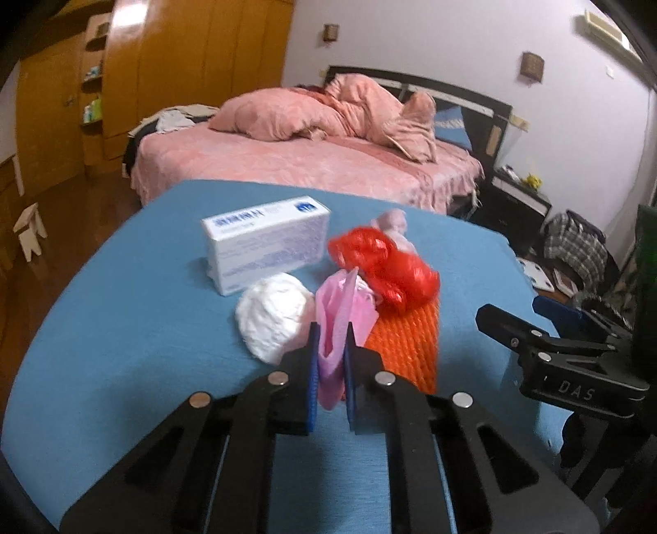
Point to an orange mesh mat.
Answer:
(411, 345)

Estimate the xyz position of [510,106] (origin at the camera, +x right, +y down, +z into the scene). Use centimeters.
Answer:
(142.3, -129.3, 129.0)

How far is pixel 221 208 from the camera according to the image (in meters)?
0.304

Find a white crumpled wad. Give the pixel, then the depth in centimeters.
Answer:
[275, 316], 13.9 centimeters

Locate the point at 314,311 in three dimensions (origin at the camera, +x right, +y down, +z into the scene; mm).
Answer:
(-9, 24, 146)

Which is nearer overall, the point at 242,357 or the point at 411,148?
the point at 242,357

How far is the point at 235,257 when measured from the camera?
17.7 centimetres

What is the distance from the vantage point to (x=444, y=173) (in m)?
0.994

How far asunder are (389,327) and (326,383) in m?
0.089

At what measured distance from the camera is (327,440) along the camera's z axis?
4.80 inches

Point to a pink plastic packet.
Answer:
[341, 316]

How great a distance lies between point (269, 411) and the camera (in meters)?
0.062

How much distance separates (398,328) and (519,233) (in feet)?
6.007

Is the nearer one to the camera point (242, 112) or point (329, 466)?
point (329, 466)

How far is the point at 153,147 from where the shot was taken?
78.1 centimetres

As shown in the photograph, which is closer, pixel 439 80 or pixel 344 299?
pixel 344 299

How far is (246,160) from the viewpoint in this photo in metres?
0.593

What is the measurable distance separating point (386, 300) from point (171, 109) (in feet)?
5.349

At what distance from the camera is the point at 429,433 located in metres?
0.051

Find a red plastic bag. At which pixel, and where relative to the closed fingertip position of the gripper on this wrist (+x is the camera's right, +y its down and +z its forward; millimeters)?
[386,267], offset (39, -37, 44)

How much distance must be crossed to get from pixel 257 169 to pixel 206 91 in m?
2.672
